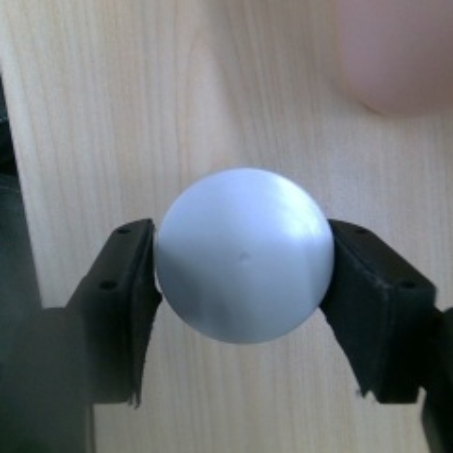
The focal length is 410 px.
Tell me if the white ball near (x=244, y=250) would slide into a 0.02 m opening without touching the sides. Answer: No
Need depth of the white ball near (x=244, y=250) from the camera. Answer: 3.4 in
